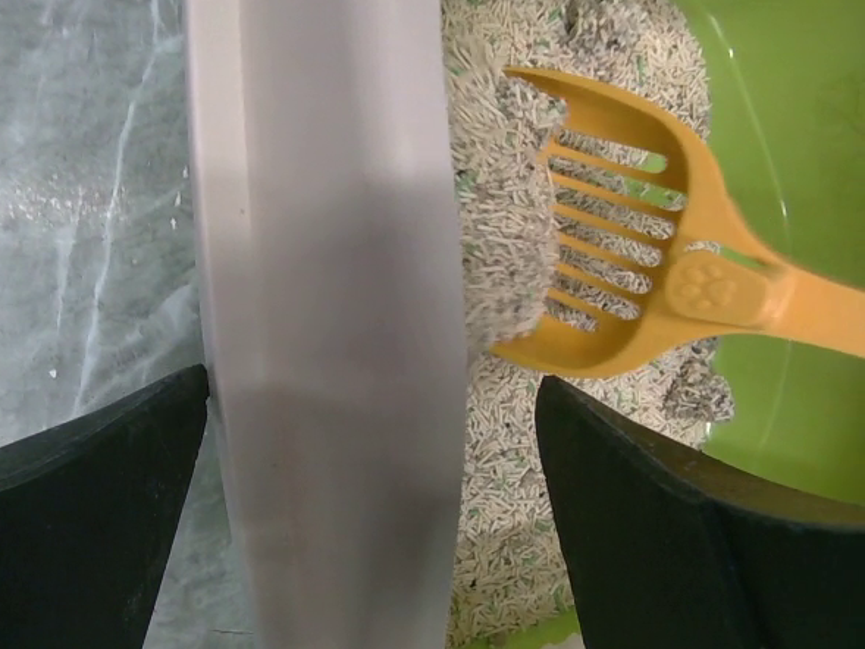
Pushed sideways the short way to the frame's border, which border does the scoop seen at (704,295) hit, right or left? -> right
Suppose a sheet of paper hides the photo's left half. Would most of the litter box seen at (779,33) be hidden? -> no
